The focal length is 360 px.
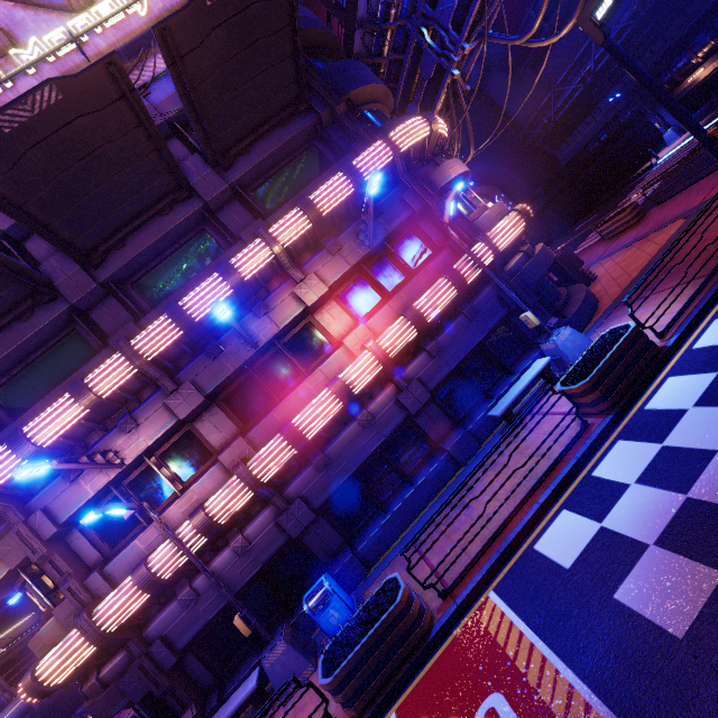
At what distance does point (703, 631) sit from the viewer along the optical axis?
3869 millimetres

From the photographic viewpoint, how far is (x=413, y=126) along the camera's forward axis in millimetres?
12125

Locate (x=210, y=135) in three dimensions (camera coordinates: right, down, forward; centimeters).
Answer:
(-428, -644, 1034)

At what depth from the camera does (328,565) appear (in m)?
10.7

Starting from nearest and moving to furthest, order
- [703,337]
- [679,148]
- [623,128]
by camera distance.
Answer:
[703,337] < [679,148] < [623,128]

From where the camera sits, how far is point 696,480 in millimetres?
5273

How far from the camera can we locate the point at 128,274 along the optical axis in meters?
11.3

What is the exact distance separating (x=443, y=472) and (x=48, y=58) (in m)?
16.9

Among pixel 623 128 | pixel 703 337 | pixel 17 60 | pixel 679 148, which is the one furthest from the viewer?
pixel 623 128

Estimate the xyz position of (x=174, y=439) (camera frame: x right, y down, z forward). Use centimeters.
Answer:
(-560, 243, 1089)

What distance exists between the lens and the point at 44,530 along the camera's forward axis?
957 centimetres

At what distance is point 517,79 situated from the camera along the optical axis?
37.1m

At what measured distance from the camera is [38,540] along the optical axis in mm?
9406

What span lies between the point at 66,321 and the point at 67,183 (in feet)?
13.7

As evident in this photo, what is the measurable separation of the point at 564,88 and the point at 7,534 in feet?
148

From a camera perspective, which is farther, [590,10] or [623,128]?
[623,128]

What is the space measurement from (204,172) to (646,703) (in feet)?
48.3

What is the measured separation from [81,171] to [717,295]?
15.5 m

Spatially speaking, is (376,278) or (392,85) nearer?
(376,278)

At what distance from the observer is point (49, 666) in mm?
8711

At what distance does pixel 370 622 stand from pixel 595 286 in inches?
603

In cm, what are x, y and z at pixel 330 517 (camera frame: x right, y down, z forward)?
(-88, 490, 1108)

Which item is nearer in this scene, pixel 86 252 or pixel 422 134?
pixel 86 252
